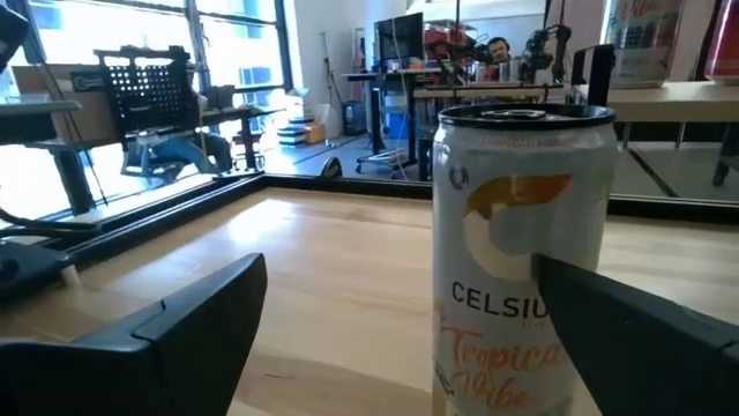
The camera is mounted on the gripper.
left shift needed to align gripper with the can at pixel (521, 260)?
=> nope
